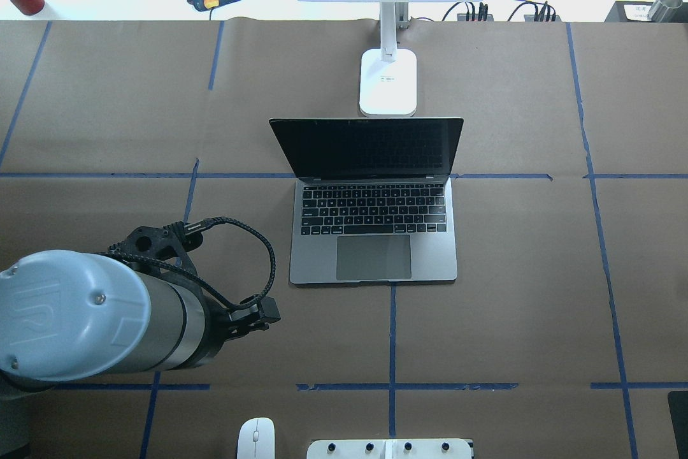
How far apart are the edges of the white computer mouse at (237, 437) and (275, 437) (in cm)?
5.9
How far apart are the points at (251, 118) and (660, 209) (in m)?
0.853
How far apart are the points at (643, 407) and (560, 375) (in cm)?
14.4
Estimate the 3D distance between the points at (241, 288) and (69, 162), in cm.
45.7
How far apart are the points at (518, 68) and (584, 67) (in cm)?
14.8
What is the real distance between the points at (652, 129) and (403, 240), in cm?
58.3
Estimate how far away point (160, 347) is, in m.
0.327
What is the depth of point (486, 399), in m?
0.751
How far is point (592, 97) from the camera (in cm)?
97.4
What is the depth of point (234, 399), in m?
0.747
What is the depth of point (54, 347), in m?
0.246
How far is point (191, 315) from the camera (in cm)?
36.8
